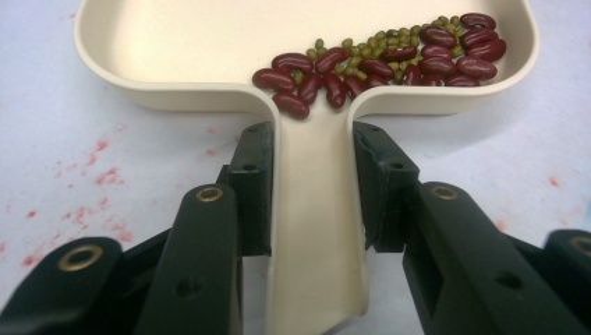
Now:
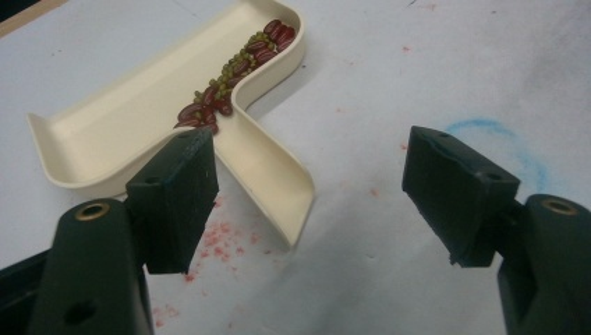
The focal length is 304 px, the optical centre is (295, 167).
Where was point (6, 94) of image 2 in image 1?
out of view
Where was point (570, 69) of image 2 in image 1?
out of view
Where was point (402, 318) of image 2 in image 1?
out of view
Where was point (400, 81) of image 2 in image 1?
[570, 89]
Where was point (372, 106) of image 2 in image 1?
[525, 110]
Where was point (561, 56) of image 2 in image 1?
out of view
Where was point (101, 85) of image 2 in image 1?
out of view
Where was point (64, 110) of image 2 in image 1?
out of view
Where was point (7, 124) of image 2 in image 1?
out of view
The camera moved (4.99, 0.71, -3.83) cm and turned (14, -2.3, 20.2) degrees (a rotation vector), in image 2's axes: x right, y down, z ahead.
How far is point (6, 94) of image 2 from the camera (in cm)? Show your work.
In image 1: out of view, so can't triangulate
Estimated depth: about 24.1 cm
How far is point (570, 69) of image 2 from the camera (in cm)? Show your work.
In image 1: out of view, so can't triangulate
Estimated depth: about 15.5 cm
